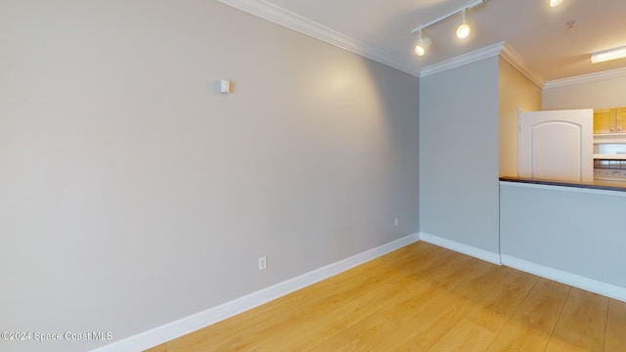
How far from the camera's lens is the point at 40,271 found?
4.49ft

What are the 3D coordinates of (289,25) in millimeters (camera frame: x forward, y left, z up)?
(2227, 222, 1392)

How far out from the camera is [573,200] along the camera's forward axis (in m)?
2.46

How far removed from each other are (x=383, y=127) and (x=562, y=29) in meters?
1.96

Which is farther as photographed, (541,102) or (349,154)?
(541,102)

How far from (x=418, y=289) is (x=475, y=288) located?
1.90ft

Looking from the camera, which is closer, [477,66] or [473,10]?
[473,10]

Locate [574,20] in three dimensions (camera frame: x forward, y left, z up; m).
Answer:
(2.27, -2.48, 1.48)

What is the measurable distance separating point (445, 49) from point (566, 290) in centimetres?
287

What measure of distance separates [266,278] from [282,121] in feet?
4.78

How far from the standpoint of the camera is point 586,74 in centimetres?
376

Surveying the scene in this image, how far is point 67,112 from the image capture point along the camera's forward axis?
4.62ft

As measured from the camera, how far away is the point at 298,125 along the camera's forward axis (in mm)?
2359

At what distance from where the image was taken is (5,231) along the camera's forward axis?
128cm

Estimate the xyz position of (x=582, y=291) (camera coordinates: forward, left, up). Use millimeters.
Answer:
(2332, -2617, -1126)

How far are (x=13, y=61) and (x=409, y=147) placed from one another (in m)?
3.79

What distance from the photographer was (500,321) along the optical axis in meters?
1.94

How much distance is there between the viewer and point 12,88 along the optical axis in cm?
128

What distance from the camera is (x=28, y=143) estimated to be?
1329mm

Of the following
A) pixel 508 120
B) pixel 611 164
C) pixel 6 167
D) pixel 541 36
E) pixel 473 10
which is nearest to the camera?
pixel 6 167

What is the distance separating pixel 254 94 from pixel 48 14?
1.23 meters

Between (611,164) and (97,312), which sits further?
(611,164)

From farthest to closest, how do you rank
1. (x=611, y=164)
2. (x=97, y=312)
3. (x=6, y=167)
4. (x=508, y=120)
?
(x=611, y=164)
(x=508, y=120)
(x=97, y=312)
(x=6, y=167)
